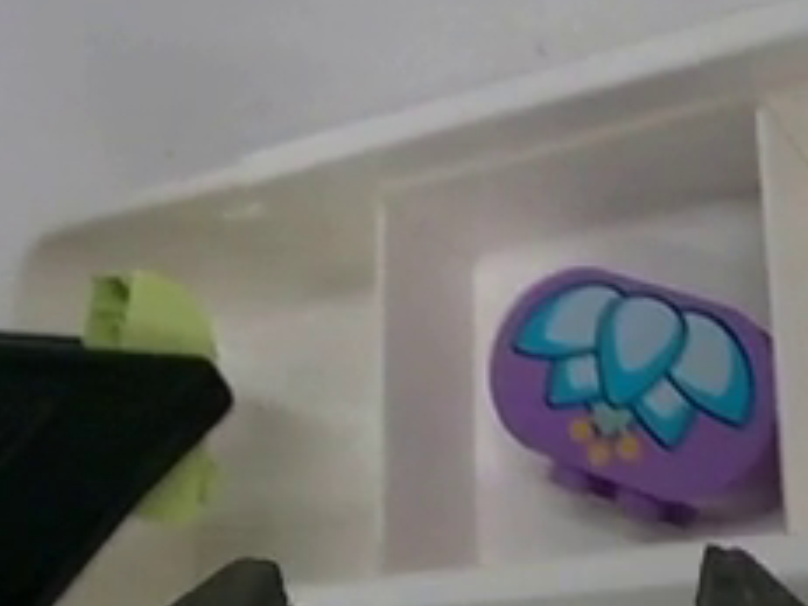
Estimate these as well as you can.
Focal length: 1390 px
If you faced the camera, which of your ears, right or left, would be nearer to the chunky purple block at x=627, y=380?
left
Which half, top or bottom, does the chunky purple block at x=627, y=380 occupy after the frame is given a three-quarter turn anticlockwise?
bottom
